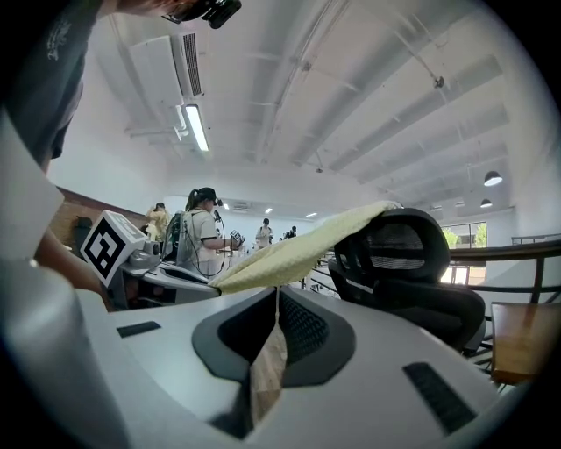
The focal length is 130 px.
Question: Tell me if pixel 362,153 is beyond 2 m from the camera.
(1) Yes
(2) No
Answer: 1

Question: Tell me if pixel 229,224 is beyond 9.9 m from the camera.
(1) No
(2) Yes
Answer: 1

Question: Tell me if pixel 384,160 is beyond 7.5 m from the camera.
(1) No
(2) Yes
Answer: 1

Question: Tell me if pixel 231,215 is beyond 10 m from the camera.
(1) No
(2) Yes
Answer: 1

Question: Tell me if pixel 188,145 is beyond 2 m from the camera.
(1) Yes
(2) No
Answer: 1

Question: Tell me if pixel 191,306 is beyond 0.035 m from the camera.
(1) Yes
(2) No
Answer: 1

